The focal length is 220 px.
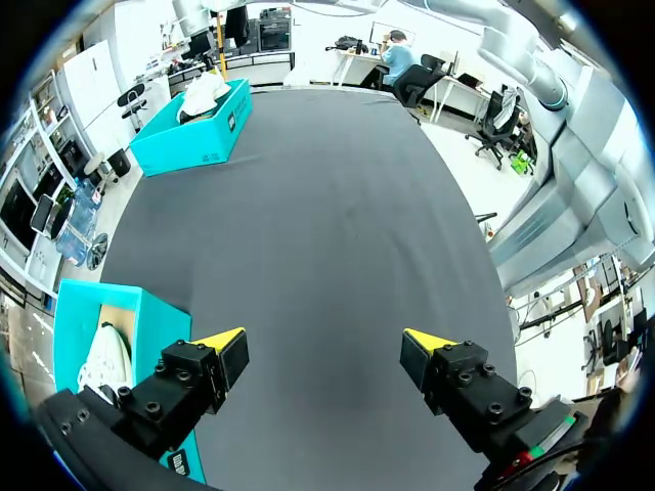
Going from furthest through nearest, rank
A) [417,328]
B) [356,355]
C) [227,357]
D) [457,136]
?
1. [457,136]
2. [417,328]
3. [356,355]
4. [227,357]

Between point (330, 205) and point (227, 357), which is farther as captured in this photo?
point (330, 205)

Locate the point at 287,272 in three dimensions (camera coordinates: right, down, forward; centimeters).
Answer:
(-6.7, 3.8, 36.9)

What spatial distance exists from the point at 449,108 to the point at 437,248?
4.014 metres

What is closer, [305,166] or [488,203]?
[305,166]

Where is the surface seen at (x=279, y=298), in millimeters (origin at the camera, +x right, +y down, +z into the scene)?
(-76, 78, 345)

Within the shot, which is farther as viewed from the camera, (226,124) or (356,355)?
(226,124)

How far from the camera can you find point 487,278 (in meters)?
0.392

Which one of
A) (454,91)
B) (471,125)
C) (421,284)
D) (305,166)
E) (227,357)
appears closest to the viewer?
(227,357)

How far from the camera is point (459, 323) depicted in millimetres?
340

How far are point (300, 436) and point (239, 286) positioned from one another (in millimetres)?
270

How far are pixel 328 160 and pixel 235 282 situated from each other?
1.232 ft

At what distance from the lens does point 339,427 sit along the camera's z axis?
9.84 inches

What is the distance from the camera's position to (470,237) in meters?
0.442

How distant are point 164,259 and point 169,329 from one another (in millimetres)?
186

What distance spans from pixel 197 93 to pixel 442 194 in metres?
0.741

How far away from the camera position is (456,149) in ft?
6.790

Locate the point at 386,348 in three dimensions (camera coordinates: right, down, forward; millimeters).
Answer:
(98, 158, 317)

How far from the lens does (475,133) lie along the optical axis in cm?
255.1

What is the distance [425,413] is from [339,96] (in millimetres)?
1085

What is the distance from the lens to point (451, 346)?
0.244 feet

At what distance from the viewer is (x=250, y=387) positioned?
0.270 metres

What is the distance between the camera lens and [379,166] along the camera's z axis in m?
0.531
